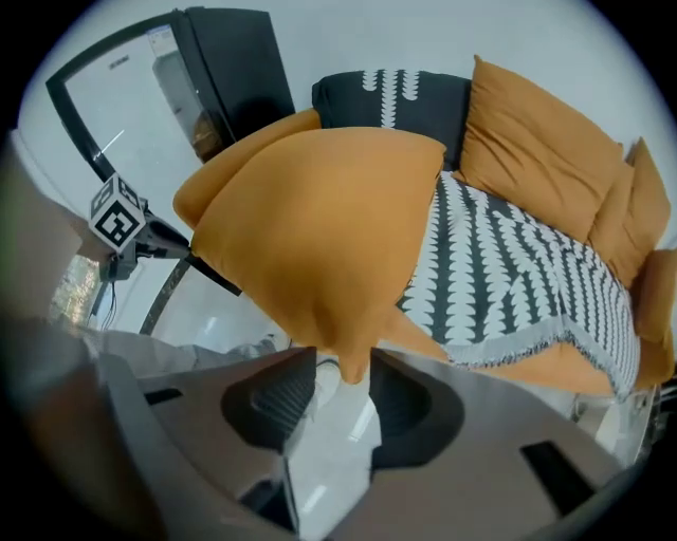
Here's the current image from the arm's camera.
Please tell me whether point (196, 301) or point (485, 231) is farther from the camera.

Point (196, 301)

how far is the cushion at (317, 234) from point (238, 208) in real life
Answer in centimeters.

14.1 centimetres

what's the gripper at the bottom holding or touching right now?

it's gripping the corner of an orange cushion.

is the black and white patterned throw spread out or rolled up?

spread out

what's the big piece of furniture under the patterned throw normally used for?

sitting or lounging on

